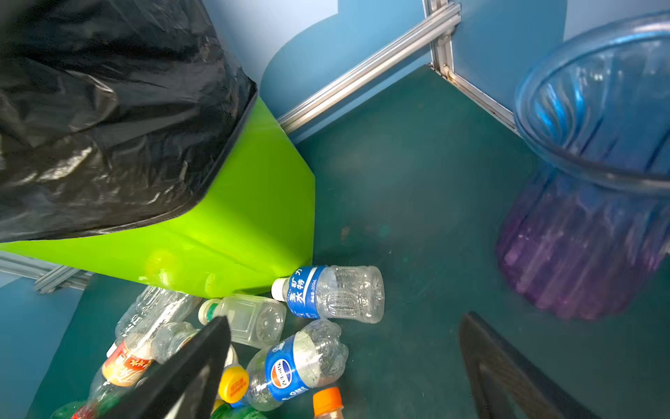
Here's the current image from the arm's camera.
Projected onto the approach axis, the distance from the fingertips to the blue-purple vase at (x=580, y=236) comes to 6 centimetres.
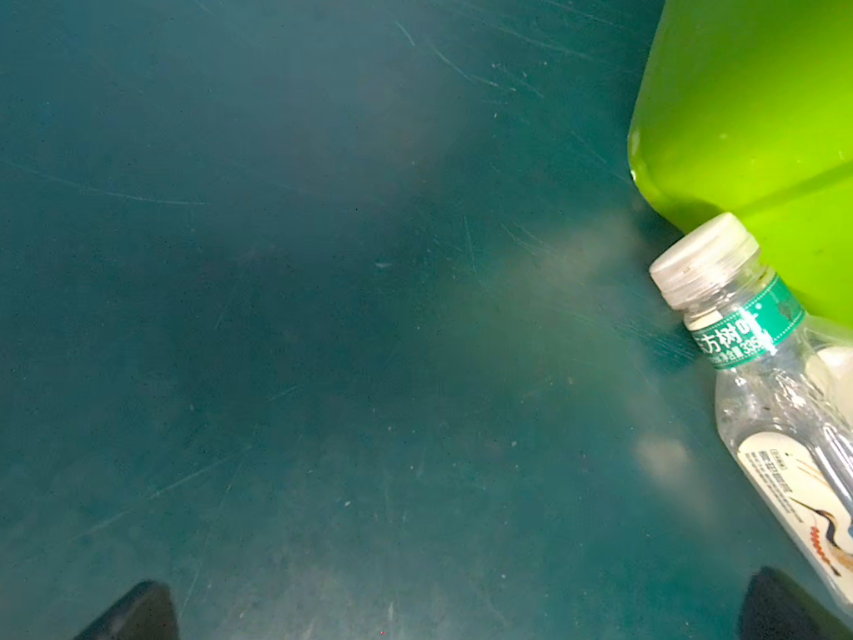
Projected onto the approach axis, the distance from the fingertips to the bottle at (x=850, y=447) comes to 7 centimetres.
